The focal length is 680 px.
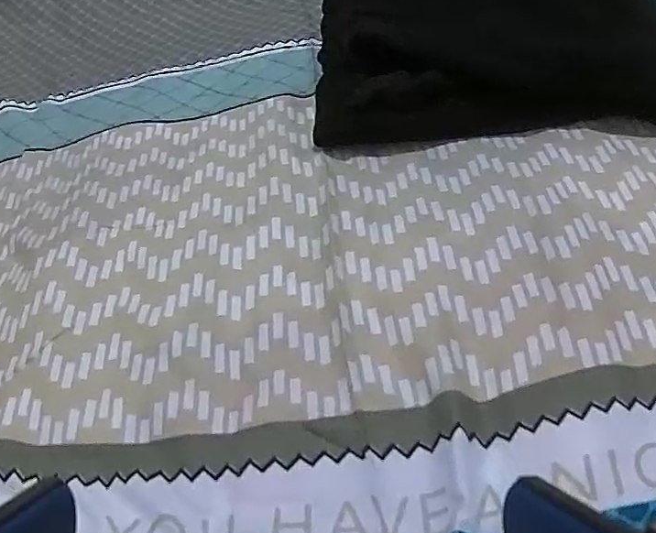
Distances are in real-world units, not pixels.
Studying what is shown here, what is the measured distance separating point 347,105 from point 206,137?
0.116 meters

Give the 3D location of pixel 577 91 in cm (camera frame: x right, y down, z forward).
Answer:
(14.3, -10.2, 36.4)

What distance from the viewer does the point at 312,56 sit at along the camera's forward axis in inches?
20.14

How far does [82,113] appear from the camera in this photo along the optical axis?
51.2cm

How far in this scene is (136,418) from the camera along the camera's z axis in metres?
0.282

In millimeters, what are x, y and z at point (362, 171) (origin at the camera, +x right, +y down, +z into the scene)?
(20, -55, 391)

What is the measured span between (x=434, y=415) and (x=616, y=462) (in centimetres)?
7.3

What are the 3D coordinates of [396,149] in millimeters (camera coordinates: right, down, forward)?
(41, -70, 401)

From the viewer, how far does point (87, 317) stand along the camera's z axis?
13.01 inches

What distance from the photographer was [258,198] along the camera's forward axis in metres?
0.381

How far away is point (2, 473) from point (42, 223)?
183 millimetres

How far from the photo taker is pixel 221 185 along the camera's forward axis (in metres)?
0.399

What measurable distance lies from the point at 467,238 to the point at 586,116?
12.5 centimetres

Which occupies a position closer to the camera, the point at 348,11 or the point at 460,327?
the point at 460,327

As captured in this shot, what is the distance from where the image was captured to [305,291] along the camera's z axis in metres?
0.326

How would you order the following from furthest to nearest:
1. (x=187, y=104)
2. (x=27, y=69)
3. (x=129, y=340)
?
(x=27, y=69), (x=187, y=104), (x=129, y=340)

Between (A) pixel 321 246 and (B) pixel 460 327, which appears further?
(A) pixel 321 246

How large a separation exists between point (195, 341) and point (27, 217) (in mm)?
183

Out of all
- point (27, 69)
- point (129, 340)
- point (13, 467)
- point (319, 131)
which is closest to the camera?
point (13, 467)

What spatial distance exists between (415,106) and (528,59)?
0.234 feet

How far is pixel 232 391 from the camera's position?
287 millimetres

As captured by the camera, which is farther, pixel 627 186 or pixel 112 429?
pixel 627 186

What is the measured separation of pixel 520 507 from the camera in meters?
0.122
